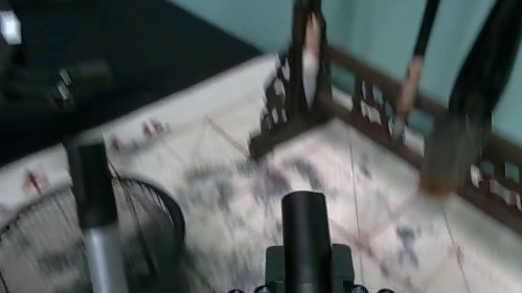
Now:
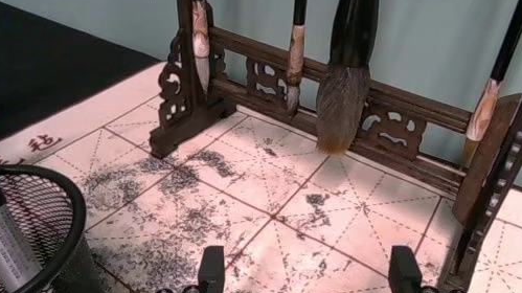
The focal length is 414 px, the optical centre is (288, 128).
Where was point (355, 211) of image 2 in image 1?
[447, 255]
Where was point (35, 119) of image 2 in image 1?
[148, 104]
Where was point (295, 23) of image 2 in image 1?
[415, 54]
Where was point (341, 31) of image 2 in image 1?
[466, 77]
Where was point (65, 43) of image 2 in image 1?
[182, 27]
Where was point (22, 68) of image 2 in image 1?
[143, 50]
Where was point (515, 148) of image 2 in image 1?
out of view
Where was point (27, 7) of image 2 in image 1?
out of view
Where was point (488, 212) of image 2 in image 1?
out of view
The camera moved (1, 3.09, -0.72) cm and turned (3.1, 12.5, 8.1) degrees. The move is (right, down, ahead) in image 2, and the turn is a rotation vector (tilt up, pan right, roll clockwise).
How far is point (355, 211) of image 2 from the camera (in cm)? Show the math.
Same point in image 1: (447, 255)
Lens distortion: small
Corrected for the turn = (447, 255) rotated by (-3.1, -12.5, -8.1) degrees = (369, 255)
Shift in y = 255 − 211 = 44 px
Pixels from centre = 255 − 128 = 127 px
Depth = (focal length × move down − pixels from centre × move ahead) / shift = (414 × 3.09 − 127 × (-0.72)) / 44 = (1279.26 − (-91.44)) / 44 = 1370.7 / 44 = 31.2 cm
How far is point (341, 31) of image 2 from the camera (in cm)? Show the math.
Same point in image 1: (466, 77)
Lens distortion: small
Corrected for the turn = (466, 77) rotated by (-3.1, -12.5, -8.1) degrees = (360, 85)
Shift in y = 85 − 31 = 54 px
Pixels from centre = 85 − 128 = -43 px
Depth = (focal length × move down − pixels from centre × move ahead) / shift = (414 × 3.09 − (-43) × (-0.72)) / 54 = (1279.26 − 30.96) / 54 = 1248.3 / 54 = 23.1 cm
